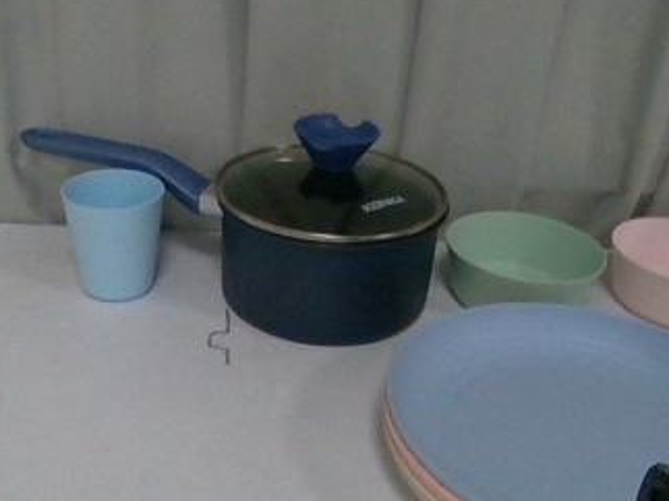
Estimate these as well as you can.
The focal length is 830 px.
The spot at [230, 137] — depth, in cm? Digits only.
67.6
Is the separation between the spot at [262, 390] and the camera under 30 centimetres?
No.
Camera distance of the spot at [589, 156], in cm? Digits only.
71.7
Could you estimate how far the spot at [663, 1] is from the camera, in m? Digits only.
0.648
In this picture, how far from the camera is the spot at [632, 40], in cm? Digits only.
66.6
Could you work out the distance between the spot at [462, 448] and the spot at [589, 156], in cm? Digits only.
32.5
